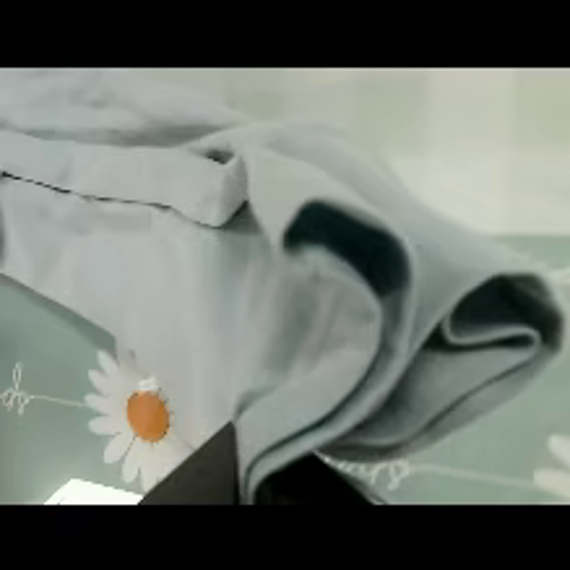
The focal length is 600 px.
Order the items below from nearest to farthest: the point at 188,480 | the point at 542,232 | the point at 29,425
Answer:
the point at 188,480, the point at 542,232, the point at 29,425

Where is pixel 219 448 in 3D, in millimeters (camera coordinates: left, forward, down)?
(18, 162, 45)

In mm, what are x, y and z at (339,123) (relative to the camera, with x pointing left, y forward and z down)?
(-32, 358, -94)

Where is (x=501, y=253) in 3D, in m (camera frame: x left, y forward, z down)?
(-0.115, 0.330, -0.016)

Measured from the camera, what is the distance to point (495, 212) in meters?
0.330

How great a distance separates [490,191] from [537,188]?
22 mm

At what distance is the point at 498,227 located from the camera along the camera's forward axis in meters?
0.330

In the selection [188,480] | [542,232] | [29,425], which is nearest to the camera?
[188,480]

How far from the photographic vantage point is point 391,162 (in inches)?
13.74

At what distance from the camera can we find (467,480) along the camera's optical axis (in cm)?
35.5

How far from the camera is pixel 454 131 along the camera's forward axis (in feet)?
1.089

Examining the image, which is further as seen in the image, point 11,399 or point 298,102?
point 11,399

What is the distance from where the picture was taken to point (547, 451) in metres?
0.336

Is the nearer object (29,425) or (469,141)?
(469,141)

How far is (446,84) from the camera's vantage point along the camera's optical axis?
0.330 metres

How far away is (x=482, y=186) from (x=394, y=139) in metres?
0.055

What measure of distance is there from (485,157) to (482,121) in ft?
0.061

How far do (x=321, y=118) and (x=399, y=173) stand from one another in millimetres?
58

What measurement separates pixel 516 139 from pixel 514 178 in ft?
0.064

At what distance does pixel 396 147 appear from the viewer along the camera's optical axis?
0.347 metres

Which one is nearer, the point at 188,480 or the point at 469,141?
the point at 188,480

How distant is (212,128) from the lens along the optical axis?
15.64 inches
